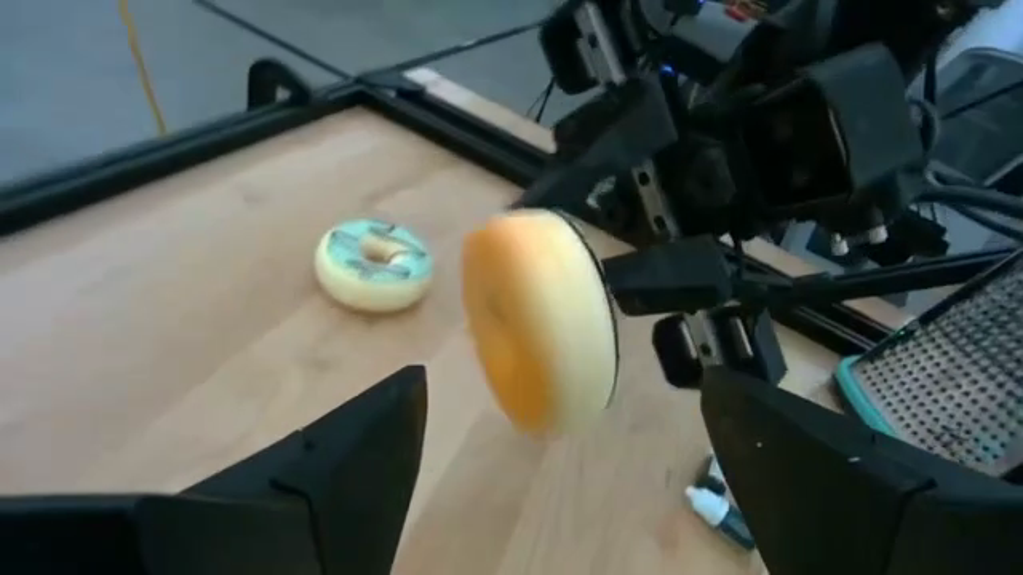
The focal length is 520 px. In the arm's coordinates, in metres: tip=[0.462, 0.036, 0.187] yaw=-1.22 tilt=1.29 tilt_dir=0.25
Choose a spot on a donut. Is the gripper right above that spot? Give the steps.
Donut: pixel (374, 262)
Where the gripper would land: below the image
Offset right in the image ≈ -0.062 m
Offset up in the image ≈ 0.227 m
Image right, in the arm's axes = (cos(yaw), sin(yaw)) = (cos(-1.22), sin(-1.22)) = (0.344, -0.939)
Image up, in the arm's axes = (-sin(yaw), cos(yaw)) = (0.939, 0.344)
Move = offset right × image right + offset up × image up = -0.062 × (0.344, -0.939) + 0.227 × (0.939, 0.344) = (0.192, 0.136) m
Target = tip + move = (0.462, 0.036) + (0.192, 0.136) = (0.654, 0.172) m
Length of the move = √(0.192² + 0.136²) = 0.235 m
Lined up (within 0.02 m)? 0.235 ≥ 0.02, so no
